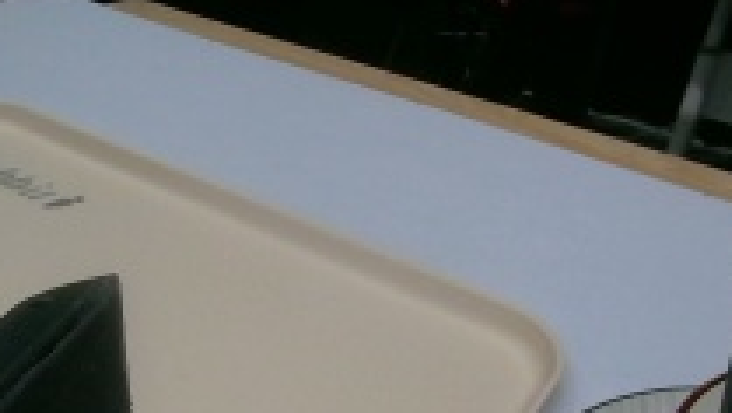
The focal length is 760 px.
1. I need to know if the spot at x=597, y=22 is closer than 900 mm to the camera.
No
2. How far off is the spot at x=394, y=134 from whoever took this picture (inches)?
Close to 19.5 in.
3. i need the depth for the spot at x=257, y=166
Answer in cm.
Around 43.7 cm.
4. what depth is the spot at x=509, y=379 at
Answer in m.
Maybe 0.287 m.
